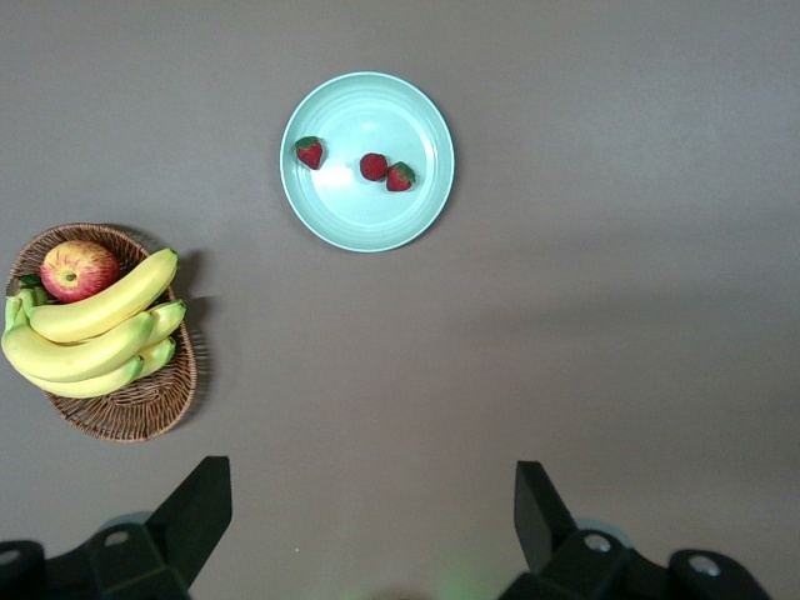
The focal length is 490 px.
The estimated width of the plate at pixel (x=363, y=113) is 20.0 centimeters.
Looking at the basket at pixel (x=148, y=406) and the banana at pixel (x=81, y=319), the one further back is the basket.
